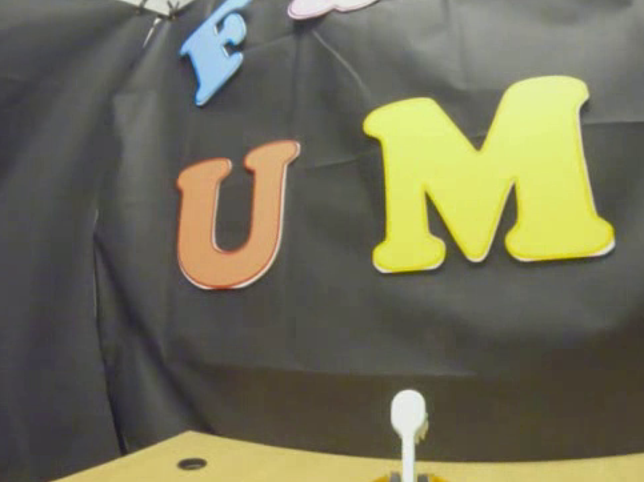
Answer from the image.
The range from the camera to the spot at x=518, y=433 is 52.3 centimetres.
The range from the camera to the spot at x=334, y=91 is 79.0 centimetres.
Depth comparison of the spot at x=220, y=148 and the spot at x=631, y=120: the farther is the spot at x=220, y=148.
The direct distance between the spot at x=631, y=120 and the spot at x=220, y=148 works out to 80.5 centimetres.
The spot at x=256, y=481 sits 59.7 centimetres from the camera.
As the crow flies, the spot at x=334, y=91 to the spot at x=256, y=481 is 80.7 centimetres.
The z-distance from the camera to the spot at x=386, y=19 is 75.5 centimetres.
